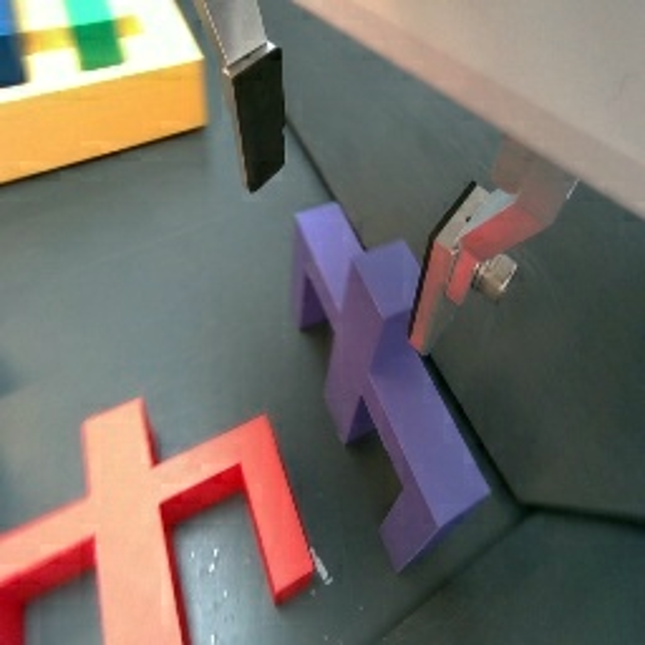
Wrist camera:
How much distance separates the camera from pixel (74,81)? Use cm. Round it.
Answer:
31 cm
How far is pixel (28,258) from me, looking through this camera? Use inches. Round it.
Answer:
12 in
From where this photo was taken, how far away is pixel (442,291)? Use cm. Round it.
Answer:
12 cm
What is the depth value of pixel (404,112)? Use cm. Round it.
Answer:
31 cm
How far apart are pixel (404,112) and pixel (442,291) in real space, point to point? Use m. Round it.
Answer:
0.23 m
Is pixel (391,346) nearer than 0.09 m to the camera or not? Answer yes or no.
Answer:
no
